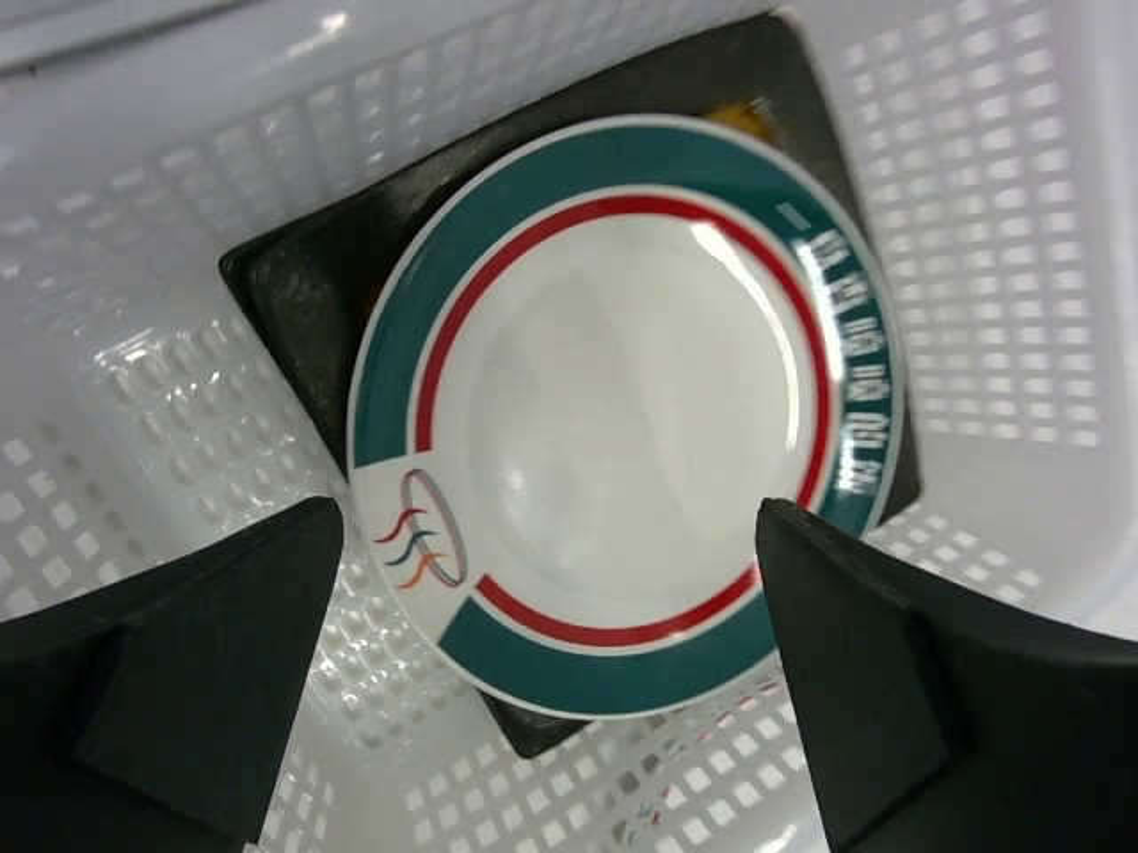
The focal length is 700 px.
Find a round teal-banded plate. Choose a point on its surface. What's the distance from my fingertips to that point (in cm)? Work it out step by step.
Where the fingertips would meet: at (546, 512), depth ≈ 14.9 cm
Round teal-banded plate: at (623, 409), depth ≈ 24.5 cm
Forward = object depth − fingertip depth = 24.5 − 14.9 = 9.6 cm
Right of the fingertips ≈ 2.3 cm
Down from the fingertips ≈ -2.6 cm
Total distance = √(forward² + right² + down²) = √(9.6² + 2.3² + (-2.6)²) = 10.2 cm
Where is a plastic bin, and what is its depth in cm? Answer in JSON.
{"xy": [996, 231], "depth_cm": 23.4}
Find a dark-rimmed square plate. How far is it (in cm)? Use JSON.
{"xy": [303, 302], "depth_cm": 19.1}
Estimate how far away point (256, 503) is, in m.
0.23
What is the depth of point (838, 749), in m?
0.11
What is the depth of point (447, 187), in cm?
19.9
